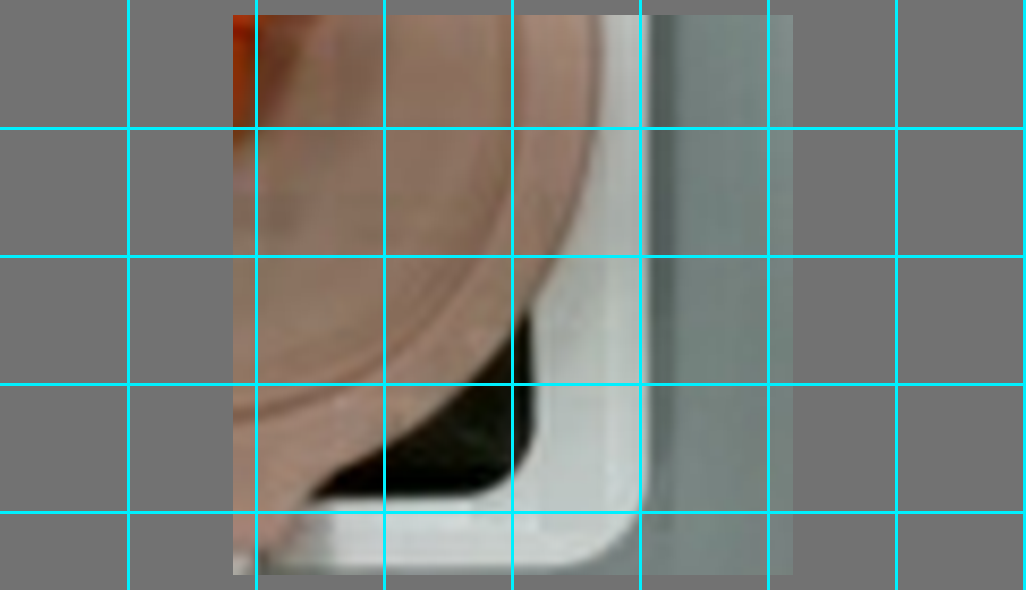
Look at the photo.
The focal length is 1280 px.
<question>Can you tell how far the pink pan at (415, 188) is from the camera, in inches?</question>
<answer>7.9</answer>
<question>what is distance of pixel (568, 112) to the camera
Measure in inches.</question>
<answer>7.5</answer>
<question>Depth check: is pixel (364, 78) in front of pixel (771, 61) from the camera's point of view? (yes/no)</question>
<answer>yes</answer>
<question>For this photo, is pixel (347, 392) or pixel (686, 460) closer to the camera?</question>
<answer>pixel (347, 392)</answer>
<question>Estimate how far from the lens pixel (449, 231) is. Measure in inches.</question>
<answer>7.9</answer>
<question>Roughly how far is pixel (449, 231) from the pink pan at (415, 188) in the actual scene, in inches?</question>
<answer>0.3</answer>
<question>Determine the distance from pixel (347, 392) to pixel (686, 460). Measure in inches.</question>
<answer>3.5</answer>
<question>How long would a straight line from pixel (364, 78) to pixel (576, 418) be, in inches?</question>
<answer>2.7</answer>
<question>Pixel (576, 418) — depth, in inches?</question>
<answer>8.8</answer>
